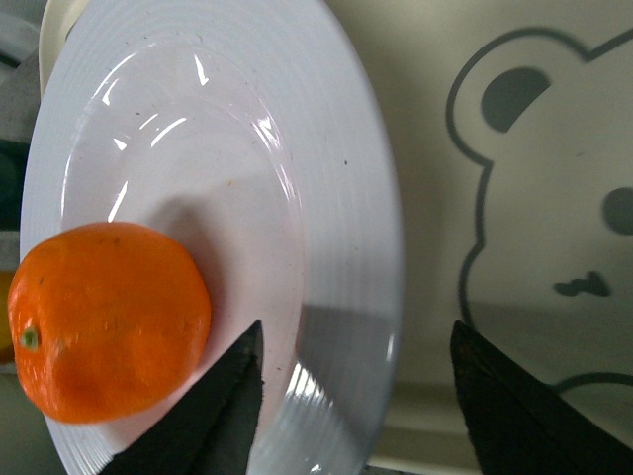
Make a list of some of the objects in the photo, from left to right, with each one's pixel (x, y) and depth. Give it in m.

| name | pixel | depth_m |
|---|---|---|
| white plate | [250, 135] | 0.140 |
| beige bear tray | [508, 124] | 0.093 |

